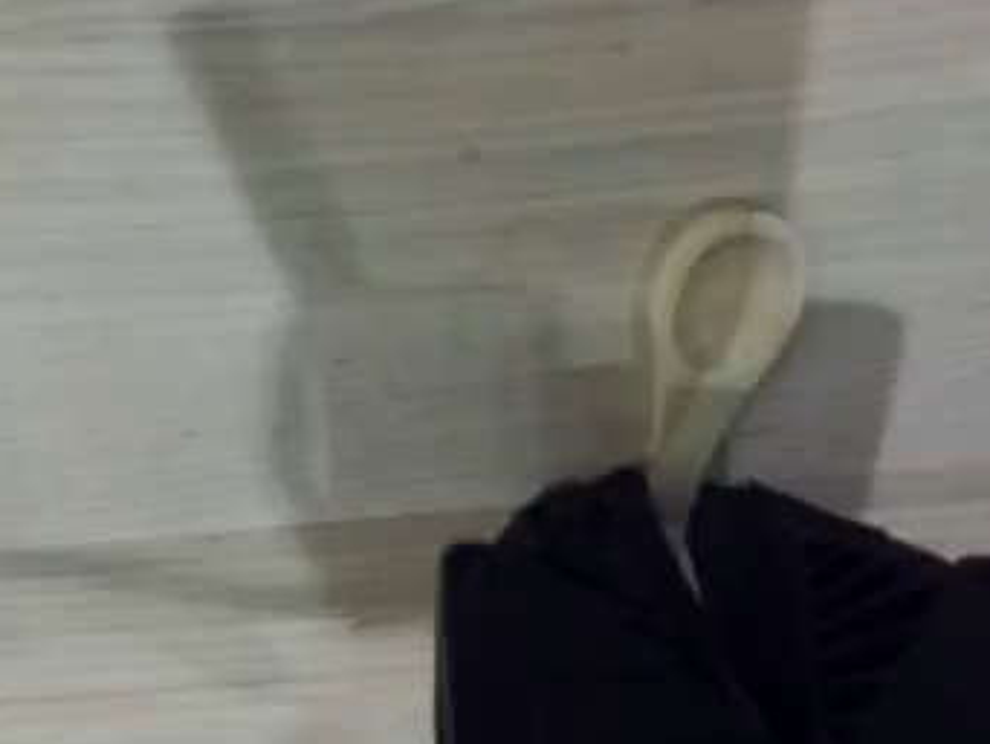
The longest visible dimension of the utensil is 5 centimeters.
Judging by eye, the utensil is 18 centimeters from the camera.
